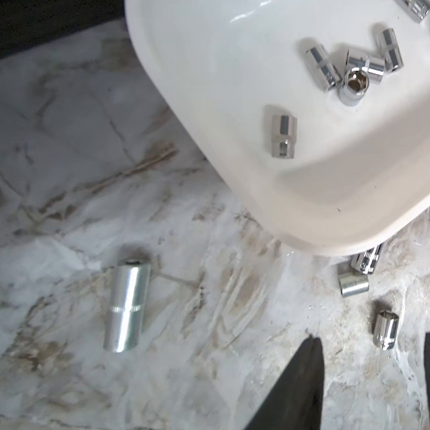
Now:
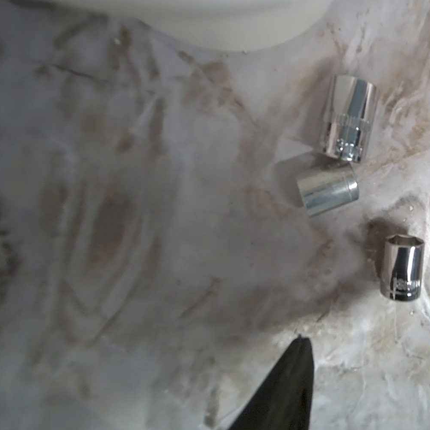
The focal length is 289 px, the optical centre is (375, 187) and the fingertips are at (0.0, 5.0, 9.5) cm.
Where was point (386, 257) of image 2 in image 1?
[377, 322]
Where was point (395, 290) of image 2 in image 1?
[380, 342]
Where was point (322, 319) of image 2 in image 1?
[338, 353]
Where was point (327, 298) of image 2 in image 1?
[343, 341]
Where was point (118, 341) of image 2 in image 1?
[236, 350]
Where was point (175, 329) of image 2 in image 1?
[264, 347]
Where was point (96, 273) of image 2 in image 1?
[235, 312]
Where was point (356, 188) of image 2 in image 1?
[368, 285]
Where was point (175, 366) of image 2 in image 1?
[259, 368]
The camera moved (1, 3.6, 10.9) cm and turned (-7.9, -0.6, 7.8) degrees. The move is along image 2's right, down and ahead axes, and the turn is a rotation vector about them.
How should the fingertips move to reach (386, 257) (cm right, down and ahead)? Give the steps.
Match in image 1: (377, 322)
Lens distortion: small, but non-square pixels can throw off triangulation
Estimated depth ≈ 11.2 cm
Right of the camera ≈ 0.4 cm
Down from the camera ≈ 2.5 cm
Offset = (right, down, depth) − fingertips = (0.4, 2.5, 11.2) − (0.0, 5.0, 9.5) = (0.4, -2.5, 1.7) cm
Is that point where the fingertips would close? no
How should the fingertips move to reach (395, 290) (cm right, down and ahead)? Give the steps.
Match in image 1: (380, 342)
Lens distortion: small
Without the rotation = (380, 342) rotated by (7.9, 0.6, -7.8) degrees = (400, 292)
Shift in x = 400 − 395 = 5 px, too small to triangulate
Estimated depth ≈ 11.1 cm
Right of the camera ≈ 0.8 cm
Down from the camera ≈ 3.7 cm
Offset = (right, down, depth) − fingertips = (0.8, 3.7, 11.1) − (0.0, 5.0, 9.5) = (0.8, -1.3, 1.6) cm
Is that point where the fingertips would close? no
